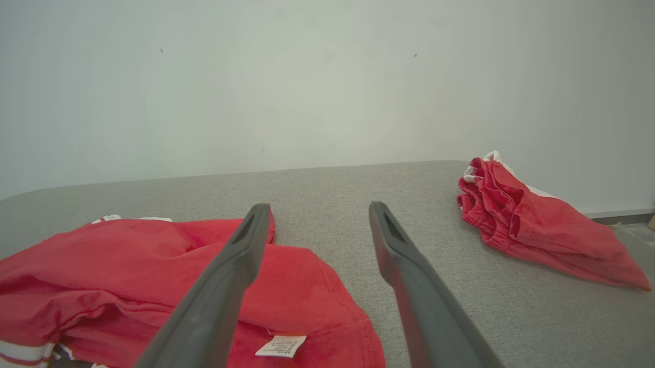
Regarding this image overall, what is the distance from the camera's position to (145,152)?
633 mm

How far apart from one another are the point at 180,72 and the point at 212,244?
1.661ft

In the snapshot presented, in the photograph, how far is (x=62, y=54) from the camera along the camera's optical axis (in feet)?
1.731

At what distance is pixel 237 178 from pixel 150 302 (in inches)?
12.01

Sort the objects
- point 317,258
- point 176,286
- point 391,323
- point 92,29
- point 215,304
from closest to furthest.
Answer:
1. point 215,304
2. point 176,286
3. point 391,323
4. point 317,258
5. point 92,29

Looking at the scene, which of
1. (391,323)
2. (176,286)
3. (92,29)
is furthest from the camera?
(92,29)

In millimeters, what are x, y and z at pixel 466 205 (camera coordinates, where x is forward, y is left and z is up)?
(306, -171, -4)

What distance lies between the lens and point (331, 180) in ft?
1.396

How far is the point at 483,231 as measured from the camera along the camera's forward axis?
0.930 feet

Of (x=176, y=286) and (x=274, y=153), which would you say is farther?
(x=274, y=153)

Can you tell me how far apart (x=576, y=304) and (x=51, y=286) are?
453 millimetres

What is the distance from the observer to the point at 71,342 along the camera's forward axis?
175mm

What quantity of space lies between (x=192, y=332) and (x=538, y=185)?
3.000ft

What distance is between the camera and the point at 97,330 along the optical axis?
175mm

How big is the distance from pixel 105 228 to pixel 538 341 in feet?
1.334

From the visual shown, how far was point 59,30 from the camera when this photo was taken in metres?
0.507

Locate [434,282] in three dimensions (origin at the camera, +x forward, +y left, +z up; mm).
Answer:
(71, -31, -23)

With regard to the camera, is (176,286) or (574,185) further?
(574,185)

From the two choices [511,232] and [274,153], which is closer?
[511,232]

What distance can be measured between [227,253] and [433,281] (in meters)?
0.063

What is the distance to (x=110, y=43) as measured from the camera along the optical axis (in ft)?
1.719

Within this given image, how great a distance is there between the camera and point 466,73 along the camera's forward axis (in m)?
0.573

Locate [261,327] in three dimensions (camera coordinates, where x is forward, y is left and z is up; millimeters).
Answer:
(184, 49, -94)
